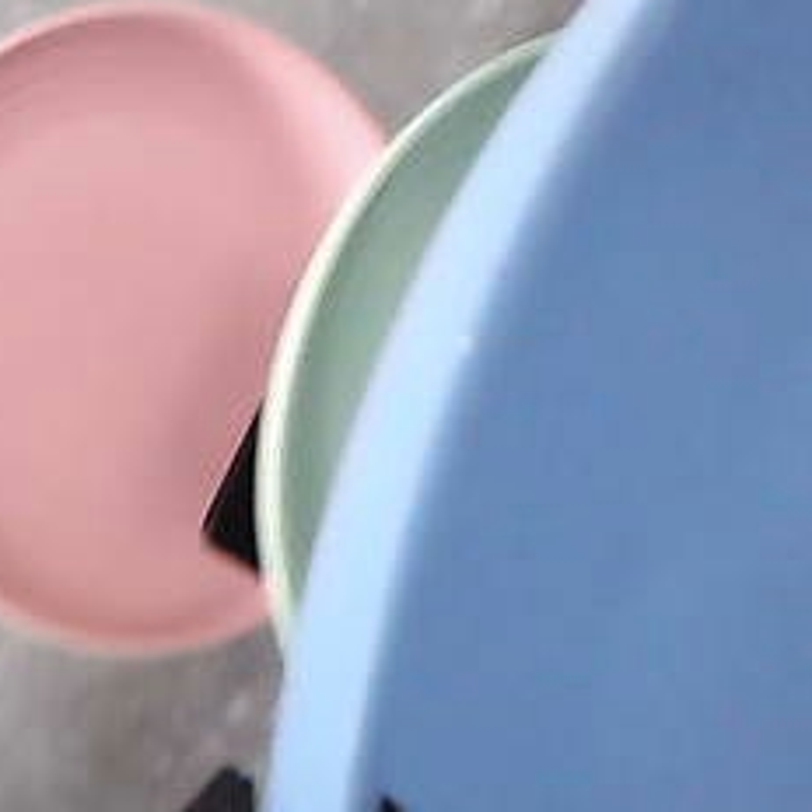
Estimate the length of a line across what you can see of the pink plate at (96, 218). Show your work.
Real size ≈ 18.7 cm
Edges: (13, 616), (163, 5)
Apparent size = √((163 − 13)² + (616 − 5)²) = 629 px
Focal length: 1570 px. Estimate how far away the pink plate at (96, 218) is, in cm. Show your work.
Depth = focal length × real size ÷ apparent size = 1570 × 18.7 ÷ 629 = 46.7 cm
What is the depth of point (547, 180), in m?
0.101
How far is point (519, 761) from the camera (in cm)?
13.2
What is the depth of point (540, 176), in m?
0.101
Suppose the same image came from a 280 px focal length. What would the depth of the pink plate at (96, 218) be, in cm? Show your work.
Depth = focal length × real size ÷ apparent size = 280 × 18.7 ÷ 629 = 8.3 cm
